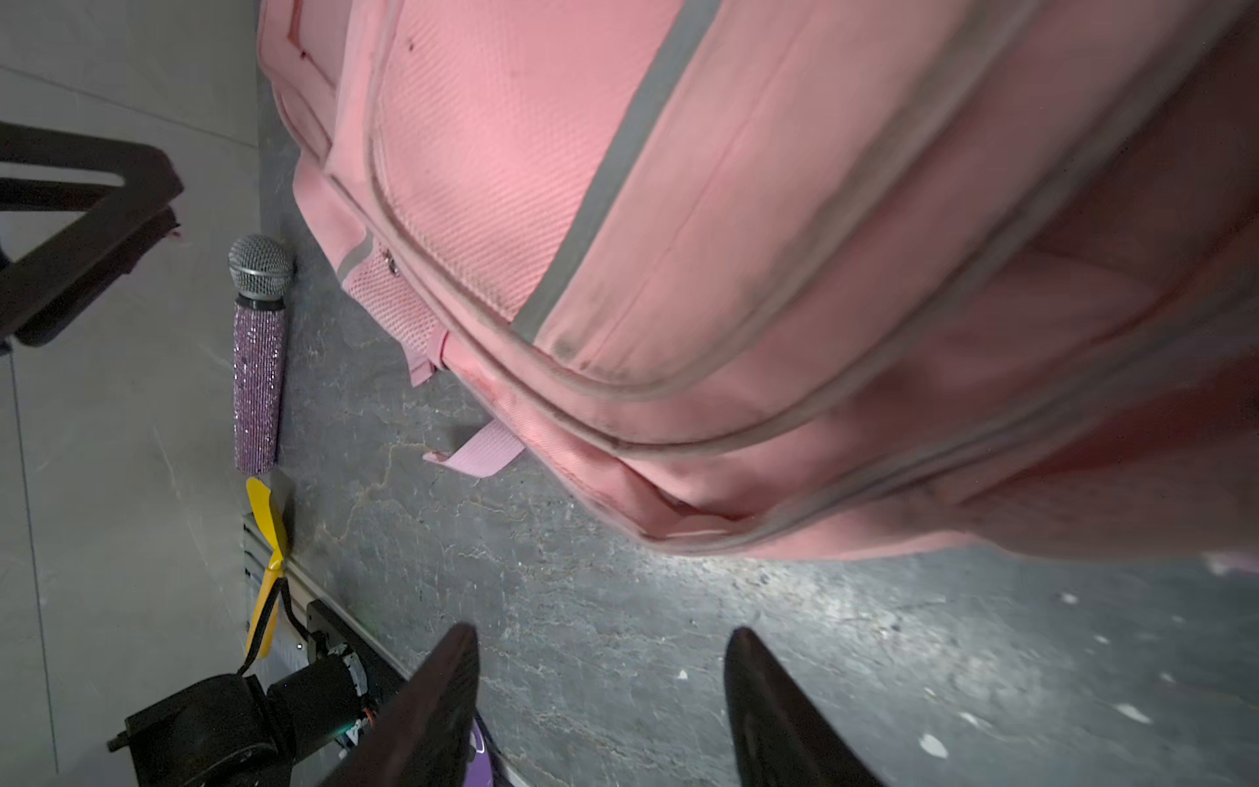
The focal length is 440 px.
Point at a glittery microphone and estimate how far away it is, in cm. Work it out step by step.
Location: (258, 353)
Edge pixels: (260, 234), (268, 472)
Span in the image = √((268 − 260)² + (472 − 234)²) = 238 px
Real span ≈ 24.4 cm
Depth = focal length × real span / span in the image = 440 × 24.4 / 238 = 45.1 cm
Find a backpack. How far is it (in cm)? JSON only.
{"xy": [749, 271], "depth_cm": 11.2}
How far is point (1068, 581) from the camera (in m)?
0.136
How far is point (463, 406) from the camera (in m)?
0.301
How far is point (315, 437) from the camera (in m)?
0.441
